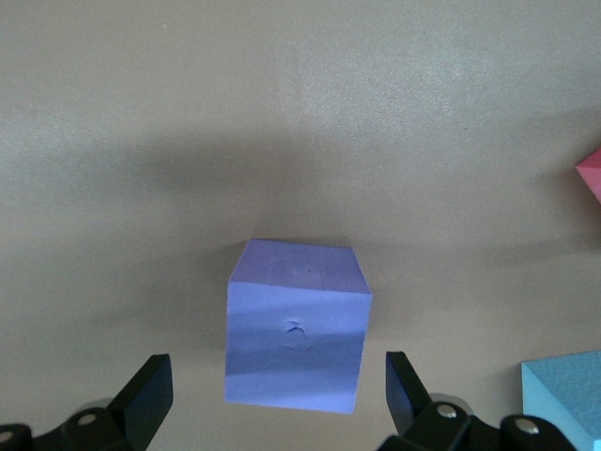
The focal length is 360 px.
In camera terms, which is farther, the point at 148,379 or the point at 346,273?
the point at 346,273

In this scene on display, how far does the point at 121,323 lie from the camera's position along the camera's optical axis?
0.216 m

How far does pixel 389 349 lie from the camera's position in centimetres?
21.9

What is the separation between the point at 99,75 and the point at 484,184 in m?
0.206

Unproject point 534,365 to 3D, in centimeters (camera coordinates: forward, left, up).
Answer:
(21.9, -14.1, -8.4)

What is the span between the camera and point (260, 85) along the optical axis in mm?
181

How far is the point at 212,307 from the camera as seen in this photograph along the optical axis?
0.699 feet

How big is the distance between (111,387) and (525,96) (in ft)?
0.955

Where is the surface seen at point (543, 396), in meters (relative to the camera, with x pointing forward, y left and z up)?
(0.205, -0.137, -0.096)

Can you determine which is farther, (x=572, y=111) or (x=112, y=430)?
(x=572, y=111)

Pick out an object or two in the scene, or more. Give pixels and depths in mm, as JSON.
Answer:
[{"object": "purple block", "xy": [299, 324], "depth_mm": 153}]

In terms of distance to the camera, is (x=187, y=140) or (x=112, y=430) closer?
(x=112, y=430)

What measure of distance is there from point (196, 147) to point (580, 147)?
20.1 cm

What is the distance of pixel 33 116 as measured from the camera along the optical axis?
186 mm

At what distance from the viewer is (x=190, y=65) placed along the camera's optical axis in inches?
7.05

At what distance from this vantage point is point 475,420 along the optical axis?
0.104 meters

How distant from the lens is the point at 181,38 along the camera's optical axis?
0.578 ft

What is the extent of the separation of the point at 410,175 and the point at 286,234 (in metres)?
0.074
